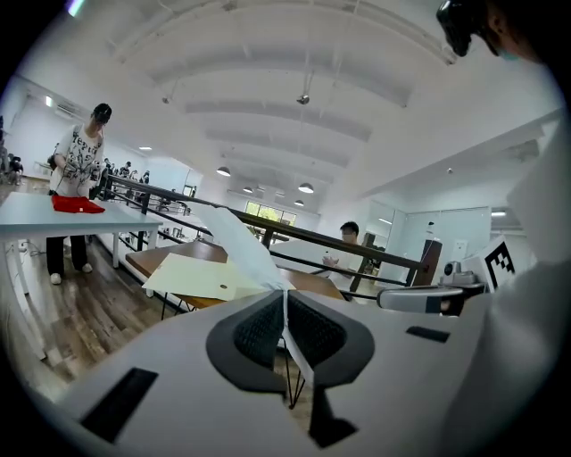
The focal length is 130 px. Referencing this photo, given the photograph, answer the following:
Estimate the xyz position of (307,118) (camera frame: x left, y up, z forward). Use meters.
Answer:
(-0.569, 2.659, 2.740)

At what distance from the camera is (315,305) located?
0.08 metres

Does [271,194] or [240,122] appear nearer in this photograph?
[240,122]

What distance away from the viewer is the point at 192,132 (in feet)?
11.13

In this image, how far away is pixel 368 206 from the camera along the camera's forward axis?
11.355 feet

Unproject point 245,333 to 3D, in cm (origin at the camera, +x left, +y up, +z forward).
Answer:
(2.1, -5.8, 6.1)

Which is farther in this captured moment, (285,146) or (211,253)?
(285,146)

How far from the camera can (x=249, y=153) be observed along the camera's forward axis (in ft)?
15.00

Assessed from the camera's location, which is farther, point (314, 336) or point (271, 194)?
point (271, 194)

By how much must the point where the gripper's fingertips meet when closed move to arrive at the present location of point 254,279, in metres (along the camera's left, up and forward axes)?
(0.034, 0.007, 0.004)

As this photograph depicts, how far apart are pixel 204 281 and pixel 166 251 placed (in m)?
0.32

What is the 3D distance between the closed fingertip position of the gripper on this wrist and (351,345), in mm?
73

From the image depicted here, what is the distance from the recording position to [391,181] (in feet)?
6.24

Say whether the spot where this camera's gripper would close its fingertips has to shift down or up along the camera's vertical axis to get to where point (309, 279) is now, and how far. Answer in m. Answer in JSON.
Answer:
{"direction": "down", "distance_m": 0.274}

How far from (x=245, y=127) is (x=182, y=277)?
435.3 cm

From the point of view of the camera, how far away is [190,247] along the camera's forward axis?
28.04 inches

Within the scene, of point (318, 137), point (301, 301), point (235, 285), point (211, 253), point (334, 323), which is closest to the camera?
point (334, 323)

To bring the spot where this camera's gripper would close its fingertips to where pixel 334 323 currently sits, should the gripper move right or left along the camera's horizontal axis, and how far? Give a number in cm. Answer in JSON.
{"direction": "right", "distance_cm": 1.8}

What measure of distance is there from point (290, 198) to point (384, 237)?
12.471ft

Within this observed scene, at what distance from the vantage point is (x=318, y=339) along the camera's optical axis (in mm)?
70

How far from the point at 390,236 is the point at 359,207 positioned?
132.5cm

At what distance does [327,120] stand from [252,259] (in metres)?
3.76

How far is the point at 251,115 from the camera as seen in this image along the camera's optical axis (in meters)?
2.90

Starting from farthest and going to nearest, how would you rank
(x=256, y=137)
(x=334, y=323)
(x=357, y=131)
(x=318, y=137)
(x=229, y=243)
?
(x=256, y=137)
(x=318, y=137)
(x=357, y=131)
(x=229, y=243)
(x=334, y=323)

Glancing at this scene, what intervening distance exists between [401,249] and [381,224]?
1.02 m

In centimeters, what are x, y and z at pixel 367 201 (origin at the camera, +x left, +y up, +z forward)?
(-236.9, 74.2, 346.1)

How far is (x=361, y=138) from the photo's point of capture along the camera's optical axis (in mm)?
2789
